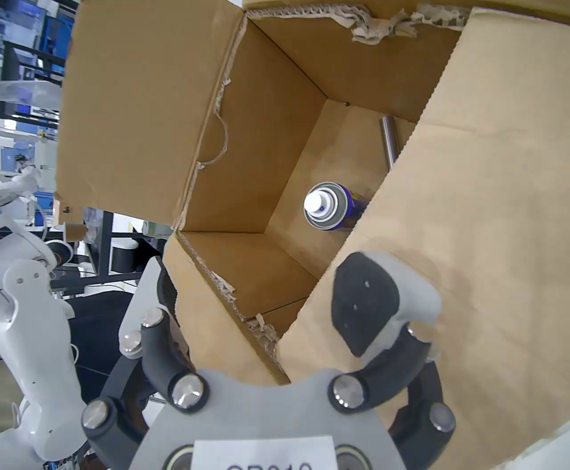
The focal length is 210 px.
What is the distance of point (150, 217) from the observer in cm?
24.8

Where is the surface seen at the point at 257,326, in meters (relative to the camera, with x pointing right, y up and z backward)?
(-0.015, -0.076, -0.189)

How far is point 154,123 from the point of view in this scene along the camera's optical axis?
0.672ft

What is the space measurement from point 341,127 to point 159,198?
0.248 metres

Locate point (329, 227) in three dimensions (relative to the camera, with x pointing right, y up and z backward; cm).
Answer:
(4.8, 0.9, -19.0)

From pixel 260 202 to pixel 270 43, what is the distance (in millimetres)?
190

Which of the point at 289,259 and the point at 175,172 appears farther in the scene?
the point at 289,259

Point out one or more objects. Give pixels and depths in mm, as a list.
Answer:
- spray can [325,204]: 182 mm
- metal rod [389,139]: 235 mm

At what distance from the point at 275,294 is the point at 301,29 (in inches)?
9.56

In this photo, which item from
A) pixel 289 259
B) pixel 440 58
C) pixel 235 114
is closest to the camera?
pixel 440 58

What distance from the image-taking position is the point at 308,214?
0.193 m

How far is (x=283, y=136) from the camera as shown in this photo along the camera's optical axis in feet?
0.934

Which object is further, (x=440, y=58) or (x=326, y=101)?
(x=326, y=101)

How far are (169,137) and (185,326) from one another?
0.658 ft

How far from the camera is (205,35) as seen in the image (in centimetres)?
18.2

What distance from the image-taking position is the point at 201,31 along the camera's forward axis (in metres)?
0.180

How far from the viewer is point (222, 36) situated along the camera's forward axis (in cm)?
18.7

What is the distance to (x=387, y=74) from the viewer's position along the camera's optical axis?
159 millimetres
